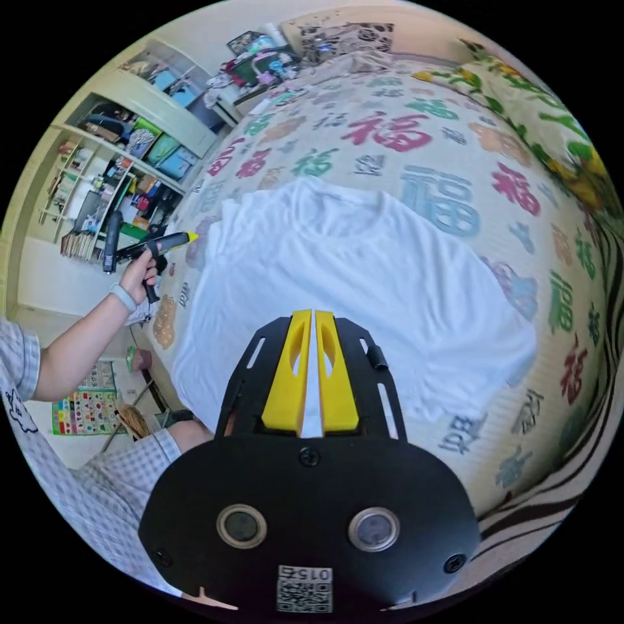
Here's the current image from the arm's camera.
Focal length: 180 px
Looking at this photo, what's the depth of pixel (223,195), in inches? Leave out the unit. 21.6
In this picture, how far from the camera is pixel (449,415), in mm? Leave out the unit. 224
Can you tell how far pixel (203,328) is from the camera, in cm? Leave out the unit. 47.4
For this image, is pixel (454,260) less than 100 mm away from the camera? no
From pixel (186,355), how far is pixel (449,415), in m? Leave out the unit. 0.695
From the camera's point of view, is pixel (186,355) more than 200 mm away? yes
